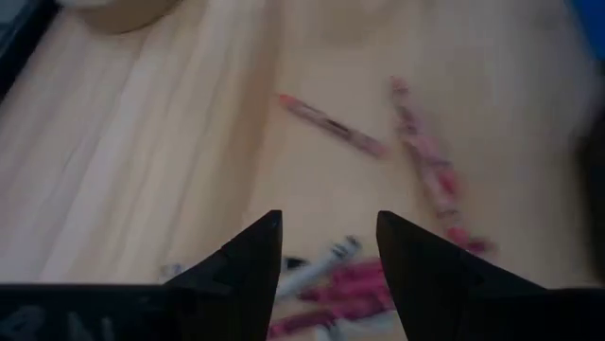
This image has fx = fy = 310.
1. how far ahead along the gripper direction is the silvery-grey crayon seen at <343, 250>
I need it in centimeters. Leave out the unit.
5.6
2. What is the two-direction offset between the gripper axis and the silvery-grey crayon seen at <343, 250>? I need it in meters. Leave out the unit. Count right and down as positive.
+0.012, +0.048
